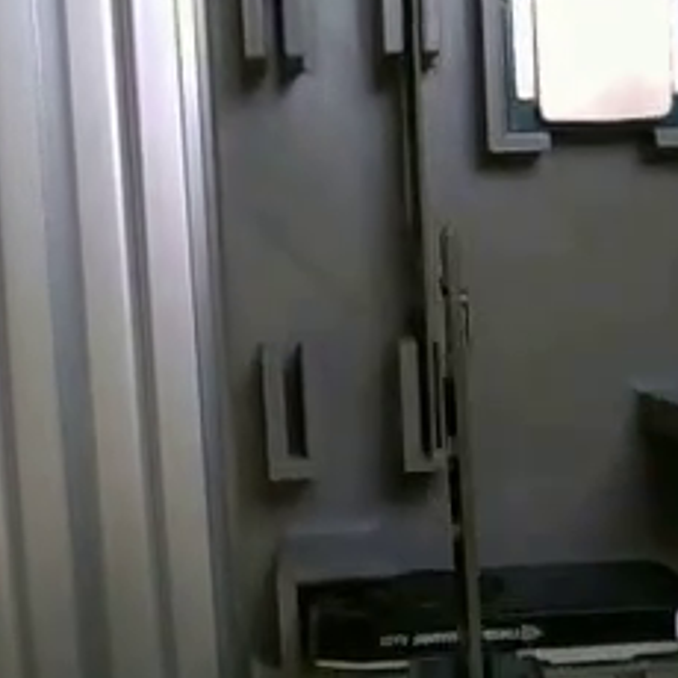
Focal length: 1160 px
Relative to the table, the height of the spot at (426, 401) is 0.7in.
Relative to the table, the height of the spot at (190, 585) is 0.0in.
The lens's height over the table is 13.0in.
